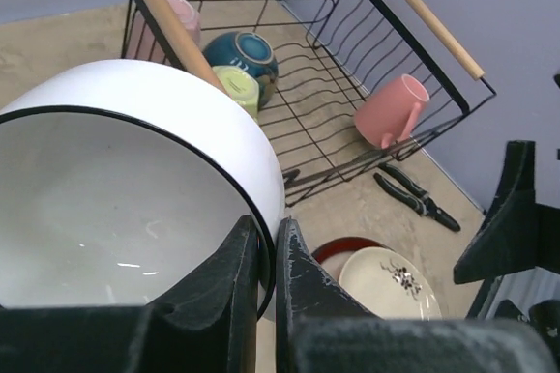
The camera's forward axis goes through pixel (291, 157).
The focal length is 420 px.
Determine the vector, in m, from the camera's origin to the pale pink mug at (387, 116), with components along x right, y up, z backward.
[0.149, 0.063, -0.648]
